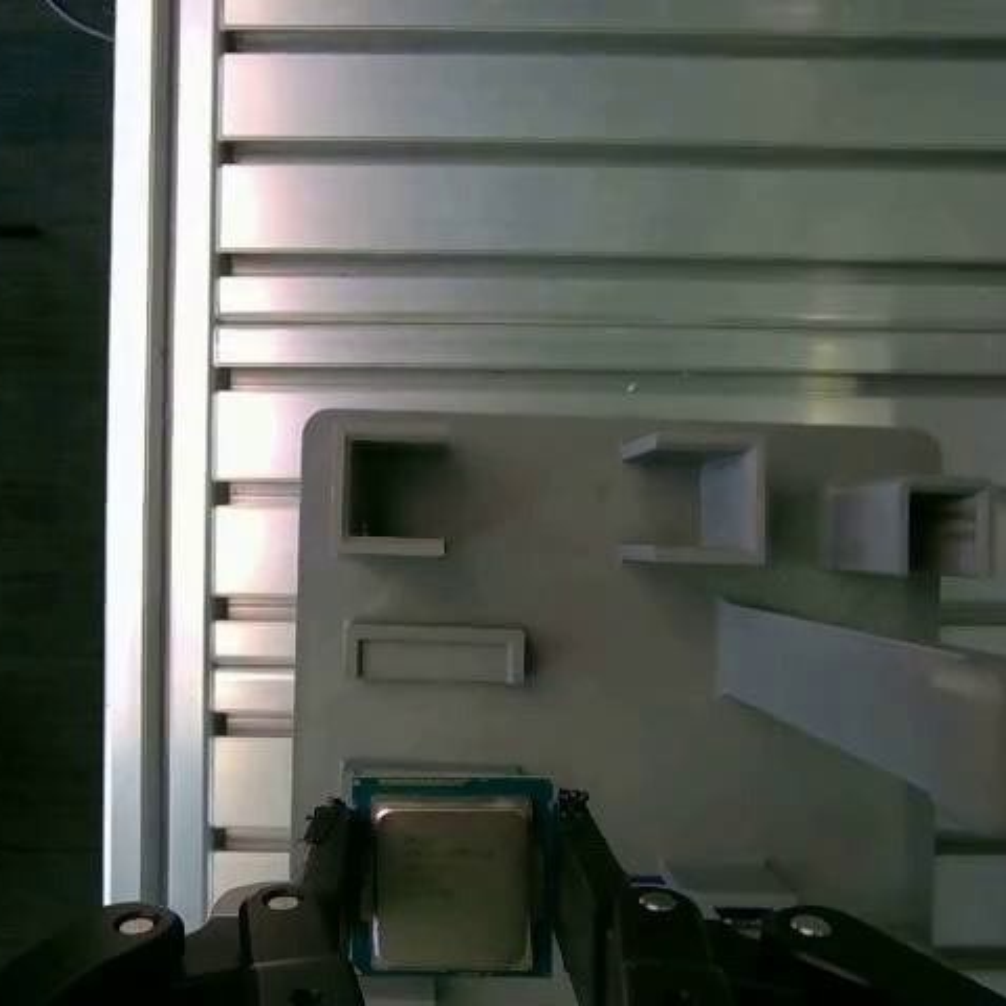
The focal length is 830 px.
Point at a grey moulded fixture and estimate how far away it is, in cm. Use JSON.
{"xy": [713, 476], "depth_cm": 26.8}
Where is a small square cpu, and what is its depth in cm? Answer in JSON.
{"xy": [457, 891], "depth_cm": 14.8}
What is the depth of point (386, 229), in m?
0.288
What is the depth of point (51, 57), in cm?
115.7
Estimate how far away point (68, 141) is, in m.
1.152
